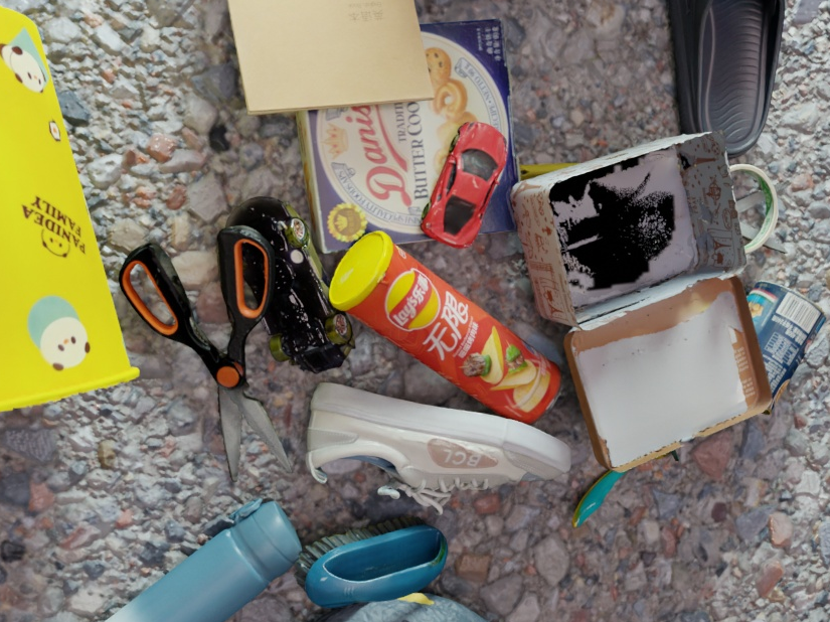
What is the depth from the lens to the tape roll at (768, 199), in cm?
88.9
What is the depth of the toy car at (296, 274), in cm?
77.1
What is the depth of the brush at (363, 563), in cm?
79.6
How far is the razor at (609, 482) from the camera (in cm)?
89.5
